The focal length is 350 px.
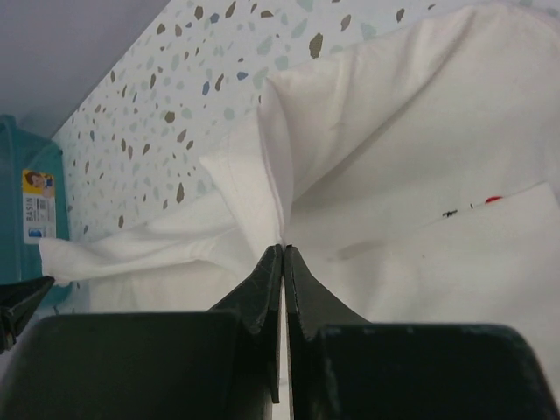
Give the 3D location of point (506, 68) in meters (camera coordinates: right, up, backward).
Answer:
(0.146, 0.097, -0.226)

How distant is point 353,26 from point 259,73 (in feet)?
0.348

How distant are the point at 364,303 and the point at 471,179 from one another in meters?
0.122

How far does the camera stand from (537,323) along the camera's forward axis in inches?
8.31

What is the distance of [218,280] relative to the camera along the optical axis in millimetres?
372

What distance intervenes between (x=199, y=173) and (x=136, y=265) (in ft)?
0.439

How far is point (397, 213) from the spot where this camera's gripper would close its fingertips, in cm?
14.6

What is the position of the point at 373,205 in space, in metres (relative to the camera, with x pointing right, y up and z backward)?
(0.069, 0.008, -0.276)

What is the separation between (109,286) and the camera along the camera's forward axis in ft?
1.674

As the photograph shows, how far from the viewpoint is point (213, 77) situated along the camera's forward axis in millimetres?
394

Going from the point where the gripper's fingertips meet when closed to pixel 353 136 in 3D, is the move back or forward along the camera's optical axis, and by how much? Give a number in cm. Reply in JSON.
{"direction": "forward", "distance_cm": 11.0}

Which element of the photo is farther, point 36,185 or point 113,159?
point 36,185

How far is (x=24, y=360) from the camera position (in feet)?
0.102

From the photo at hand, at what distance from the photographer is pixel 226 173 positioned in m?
0.190

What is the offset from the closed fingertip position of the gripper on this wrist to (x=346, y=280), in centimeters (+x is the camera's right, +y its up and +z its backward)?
(5.1, -3.6, -13.8)

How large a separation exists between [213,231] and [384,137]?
7.84 inches

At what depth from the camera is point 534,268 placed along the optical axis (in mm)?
213

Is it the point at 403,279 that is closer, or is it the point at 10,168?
the point at 403,279

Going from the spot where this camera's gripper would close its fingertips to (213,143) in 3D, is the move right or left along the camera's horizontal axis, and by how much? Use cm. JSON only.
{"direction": "left", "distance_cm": 8.1}

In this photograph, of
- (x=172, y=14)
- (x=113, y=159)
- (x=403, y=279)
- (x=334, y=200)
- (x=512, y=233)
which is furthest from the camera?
(x=113, y=159)

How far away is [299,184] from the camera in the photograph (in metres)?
0.253

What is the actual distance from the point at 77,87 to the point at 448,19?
23.48 inches

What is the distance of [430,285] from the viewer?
249mm

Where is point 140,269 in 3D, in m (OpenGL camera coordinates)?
(-0.176, -0.064, -0.411)

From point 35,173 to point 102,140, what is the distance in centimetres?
13.8

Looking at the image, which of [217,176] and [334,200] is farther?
[334,200]

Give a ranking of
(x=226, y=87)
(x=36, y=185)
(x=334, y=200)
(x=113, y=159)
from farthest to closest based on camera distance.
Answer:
(x=36, y=185), (x=113, y=159), (x=226, y=87), (x=334, y=200)
